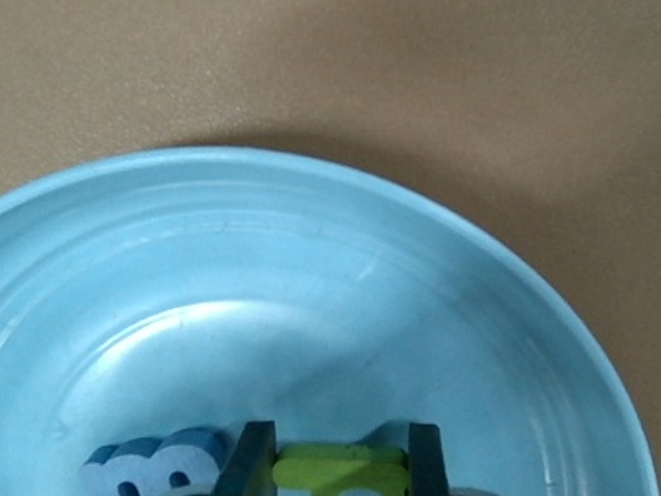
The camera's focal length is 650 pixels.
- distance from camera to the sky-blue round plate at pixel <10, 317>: 0.165 m
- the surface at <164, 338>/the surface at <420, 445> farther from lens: The surface at <164, 338>
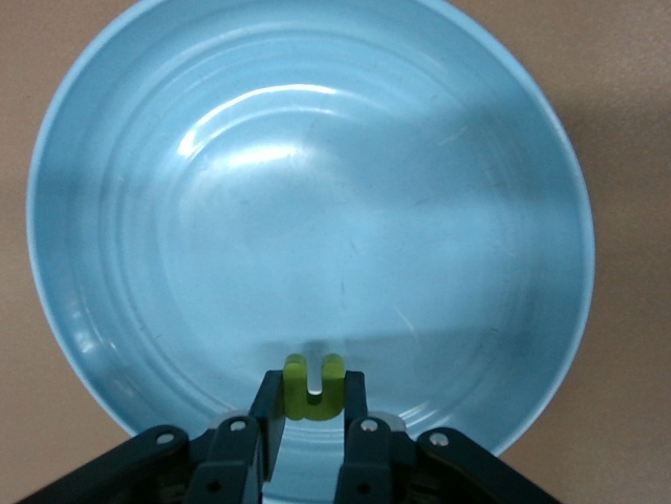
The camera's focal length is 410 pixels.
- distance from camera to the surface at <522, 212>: 0.138 m
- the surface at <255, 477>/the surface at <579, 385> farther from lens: The surface at <579, 385>
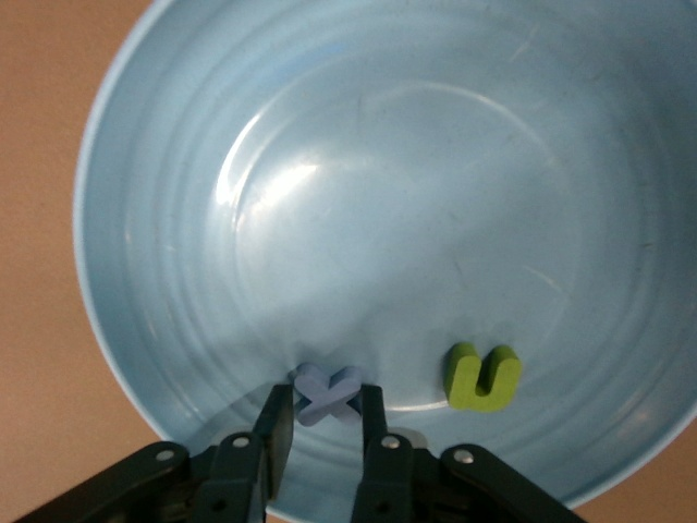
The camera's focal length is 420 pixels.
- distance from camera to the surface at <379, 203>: 0.138 m
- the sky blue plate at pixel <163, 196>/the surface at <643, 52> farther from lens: The sky blue plate at pixel <163, 196>
